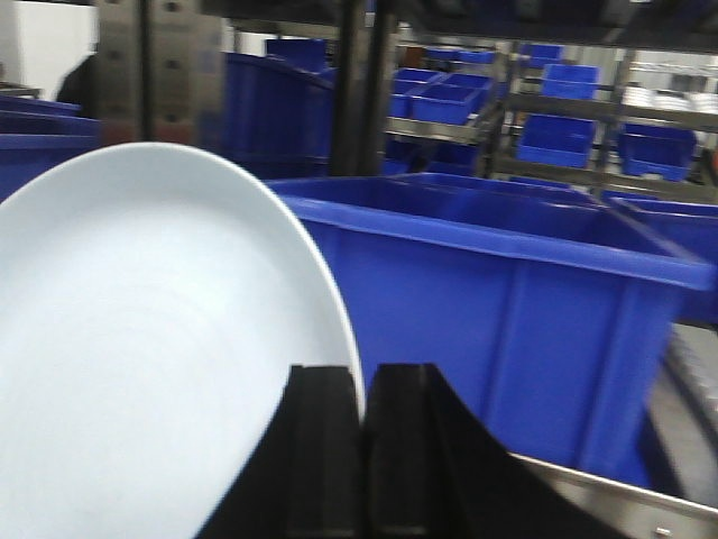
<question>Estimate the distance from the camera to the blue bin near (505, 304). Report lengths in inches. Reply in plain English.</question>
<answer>Approximately 14.7 inches.</answer>
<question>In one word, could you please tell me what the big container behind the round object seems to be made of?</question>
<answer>Plastic</answer>
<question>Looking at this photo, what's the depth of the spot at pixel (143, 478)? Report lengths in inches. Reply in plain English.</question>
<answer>About 5.9 inches.</answer>
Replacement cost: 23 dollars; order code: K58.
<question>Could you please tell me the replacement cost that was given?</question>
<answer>The replacement cost is 23 dollars.</answer>
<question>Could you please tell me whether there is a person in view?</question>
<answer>No, there is no person in view.</answer>
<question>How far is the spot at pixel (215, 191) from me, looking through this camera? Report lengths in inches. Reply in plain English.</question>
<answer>Roughly 6.0 inches from the viewpoint.</answer>
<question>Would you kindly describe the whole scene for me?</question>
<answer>A smooth, white, round object fills the left foreground, next to the dark tips of a gripper. Behind it is a large blue bin, and more blue bins sit on metal racks in the blurry background.</answer>
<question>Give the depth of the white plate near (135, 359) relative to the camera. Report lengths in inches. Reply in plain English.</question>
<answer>The depth is 6.0 inches.</answer>
